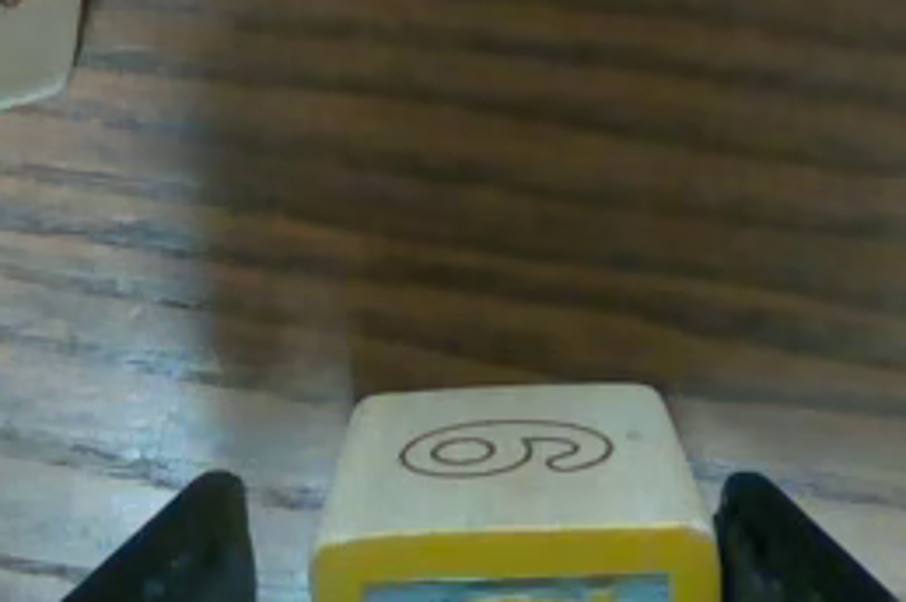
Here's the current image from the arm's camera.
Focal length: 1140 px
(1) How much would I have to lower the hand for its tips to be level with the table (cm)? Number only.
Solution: 1.7
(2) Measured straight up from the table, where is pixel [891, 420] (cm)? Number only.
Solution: 0.0
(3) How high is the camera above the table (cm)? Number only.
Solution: 10.7
